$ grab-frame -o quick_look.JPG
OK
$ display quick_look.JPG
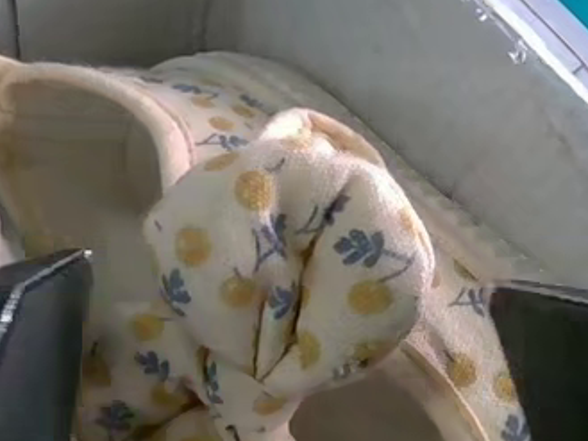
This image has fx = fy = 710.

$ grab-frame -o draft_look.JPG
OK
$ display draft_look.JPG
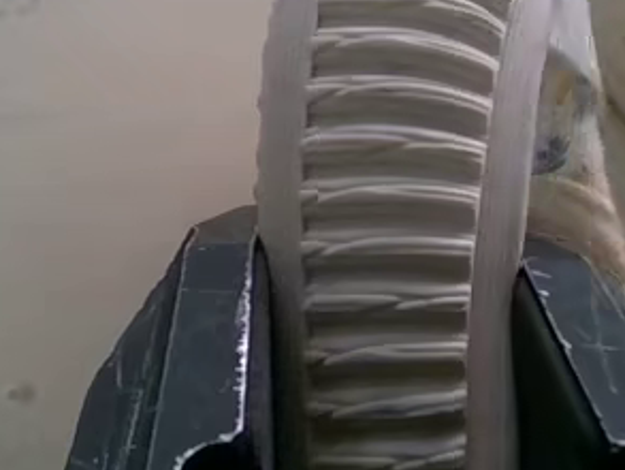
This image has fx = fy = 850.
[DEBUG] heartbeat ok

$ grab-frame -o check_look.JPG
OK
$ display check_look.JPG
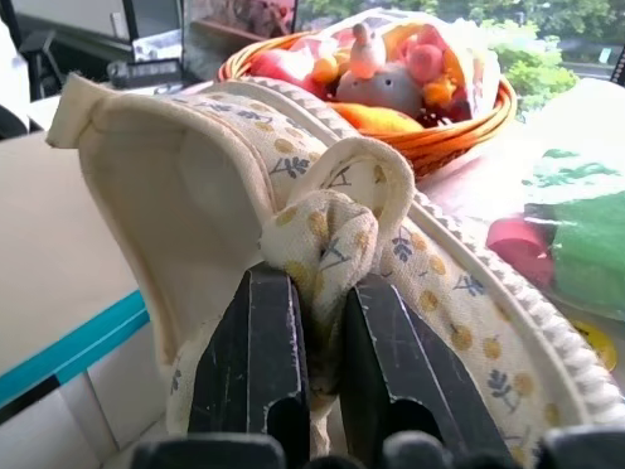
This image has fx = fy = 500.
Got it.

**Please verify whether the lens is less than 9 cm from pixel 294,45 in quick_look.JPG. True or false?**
false

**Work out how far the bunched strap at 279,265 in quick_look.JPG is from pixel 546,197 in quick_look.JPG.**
6.6 cm

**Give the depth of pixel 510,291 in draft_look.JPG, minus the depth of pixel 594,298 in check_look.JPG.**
-22.0 cm

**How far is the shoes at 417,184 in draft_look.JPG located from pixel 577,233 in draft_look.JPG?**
2.8 cm

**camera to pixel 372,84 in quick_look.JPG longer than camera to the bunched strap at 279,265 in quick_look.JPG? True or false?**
true

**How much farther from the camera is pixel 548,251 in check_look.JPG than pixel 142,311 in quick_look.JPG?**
18.9 cm

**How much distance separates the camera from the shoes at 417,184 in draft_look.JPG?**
7.6 cm

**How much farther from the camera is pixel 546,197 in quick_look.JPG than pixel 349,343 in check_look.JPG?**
5.9 cm

